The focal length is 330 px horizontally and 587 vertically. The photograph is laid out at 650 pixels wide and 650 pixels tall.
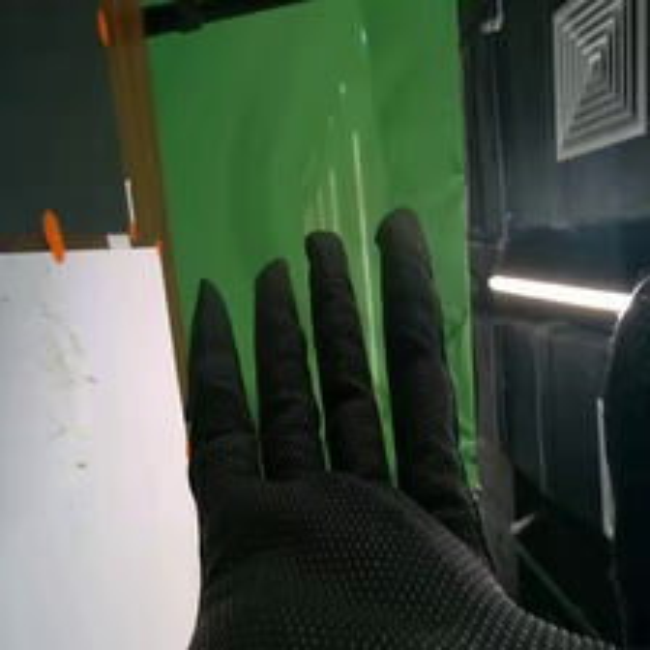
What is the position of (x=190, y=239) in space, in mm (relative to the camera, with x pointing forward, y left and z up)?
(1282, 541, 184)

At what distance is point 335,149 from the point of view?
1.355 m

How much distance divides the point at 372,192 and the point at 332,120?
0.781 feet

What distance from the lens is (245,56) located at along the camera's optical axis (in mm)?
1309

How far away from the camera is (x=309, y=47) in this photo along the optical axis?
1344 mm

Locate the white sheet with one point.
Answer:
(88, 436)

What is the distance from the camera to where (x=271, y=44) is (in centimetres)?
132.3

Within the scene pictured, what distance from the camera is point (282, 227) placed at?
1325mm

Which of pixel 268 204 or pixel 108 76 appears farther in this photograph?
pixel 268 204

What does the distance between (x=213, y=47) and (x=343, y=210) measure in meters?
0.633

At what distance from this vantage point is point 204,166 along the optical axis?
128.7 cm

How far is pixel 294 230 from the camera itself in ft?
4.370

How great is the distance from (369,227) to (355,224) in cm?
6.2

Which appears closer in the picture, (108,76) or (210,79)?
(108,76)

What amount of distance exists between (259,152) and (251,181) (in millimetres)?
75

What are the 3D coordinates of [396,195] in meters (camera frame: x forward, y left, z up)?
(1.409, -0.292, 0.307)

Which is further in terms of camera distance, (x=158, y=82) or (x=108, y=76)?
(x=158, y=82)

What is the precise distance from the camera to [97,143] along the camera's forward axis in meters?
0.311
